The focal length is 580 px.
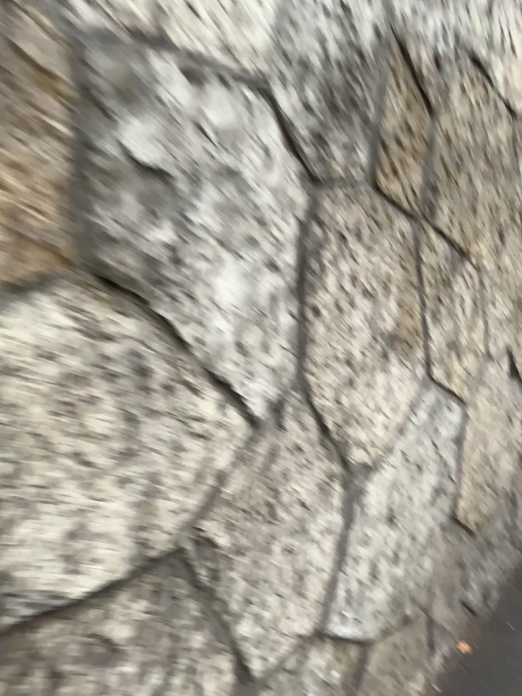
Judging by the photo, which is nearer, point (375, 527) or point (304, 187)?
point (304, 187)

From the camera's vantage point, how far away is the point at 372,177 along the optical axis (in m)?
1.12

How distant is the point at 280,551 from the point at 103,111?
0.76m

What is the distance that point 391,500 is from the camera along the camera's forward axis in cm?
132

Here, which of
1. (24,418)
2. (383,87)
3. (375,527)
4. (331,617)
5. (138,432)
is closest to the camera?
(24,418)

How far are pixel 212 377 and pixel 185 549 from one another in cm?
25

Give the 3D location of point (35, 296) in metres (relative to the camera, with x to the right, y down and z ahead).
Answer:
(-0.24, -0.05, 0.62)

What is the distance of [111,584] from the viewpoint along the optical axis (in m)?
0.75

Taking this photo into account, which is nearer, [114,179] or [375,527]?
[114,179]

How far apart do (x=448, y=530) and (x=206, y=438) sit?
41.4 inches

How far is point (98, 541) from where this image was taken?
28.2 inches

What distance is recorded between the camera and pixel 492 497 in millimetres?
1656

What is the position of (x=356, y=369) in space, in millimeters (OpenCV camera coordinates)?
(190, 58, 1139)

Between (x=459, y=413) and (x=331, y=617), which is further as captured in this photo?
(x=459, y=413)

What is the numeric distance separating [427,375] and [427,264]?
269 millimetres

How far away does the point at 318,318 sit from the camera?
3.38ft

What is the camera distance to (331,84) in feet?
3.23

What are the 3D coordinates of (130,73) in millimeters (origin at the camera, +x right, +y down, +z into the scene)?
(-151, -311, 673)

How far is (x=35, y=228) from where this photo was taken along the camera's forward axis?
0.60m

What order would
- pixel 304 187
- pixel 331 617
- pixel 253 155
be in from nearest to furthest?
pixel 253 155 < pixel 304 187 < pixel 331 617

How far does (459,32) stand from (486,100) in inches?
9.5

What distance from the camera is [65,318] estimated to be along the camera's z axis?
0.64m

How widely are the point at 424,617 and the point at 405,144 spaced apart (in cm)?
122
